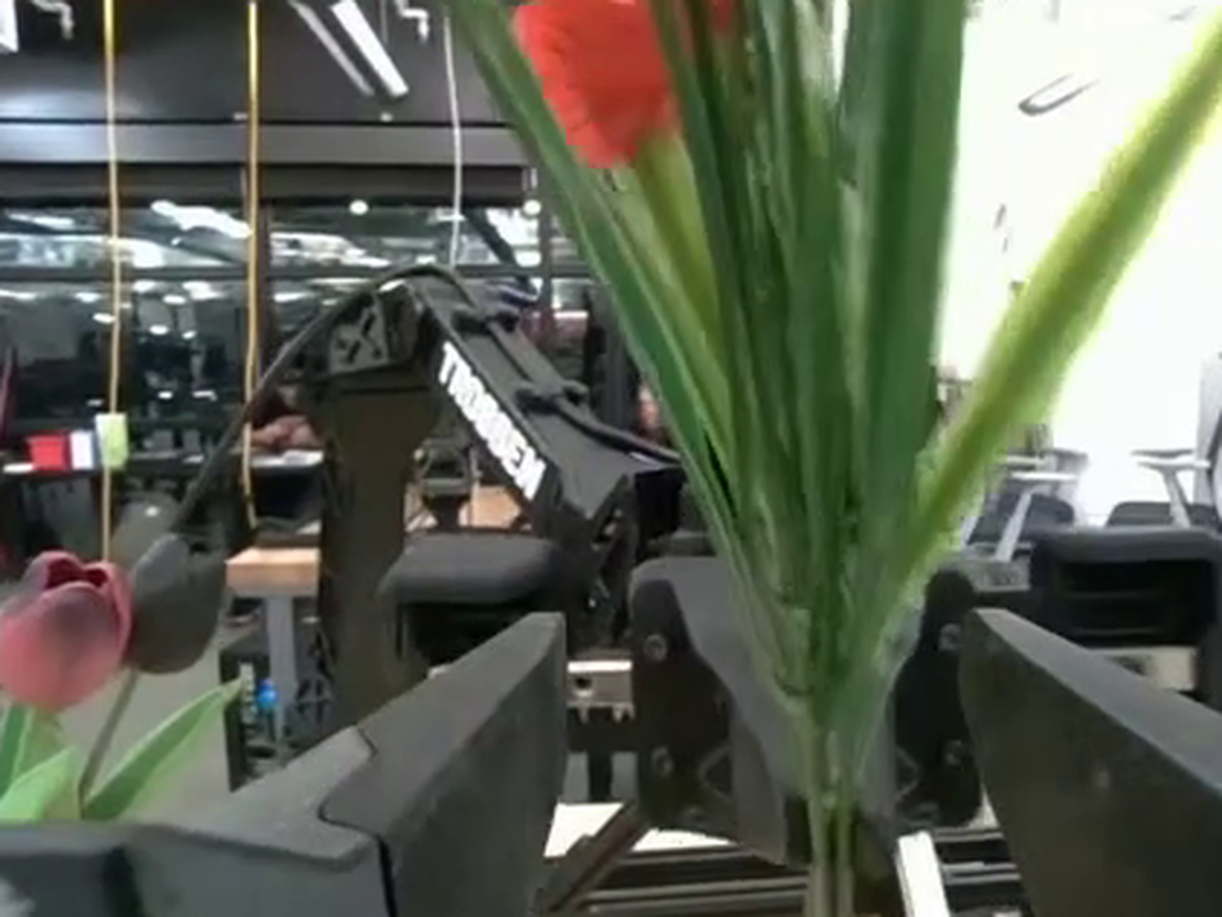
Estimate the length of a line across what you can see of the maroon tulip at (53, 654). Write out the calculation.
Physical span ≈ 4.7 cm
Opposite edges: (39, 709), (78, 560)
Apparent span = √((78 − 39)² + (709 − 560)²) = 154 px
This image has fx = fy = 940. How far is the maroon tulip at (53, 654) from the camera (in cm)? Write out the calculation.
Depth = focal length × physical span / apparent span = 940 × 4.7 / 154 = 28.7 cm
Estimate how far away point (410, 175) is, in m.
4.502
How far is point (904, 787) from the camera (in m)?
0.189
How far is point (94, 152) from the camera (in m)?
4.382
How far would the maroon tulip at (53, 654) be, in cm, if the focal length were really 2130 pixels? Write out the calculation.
Depth = focal length × physical span / apparent span = 2130 × 4.7 / 154 = 65.0 cm
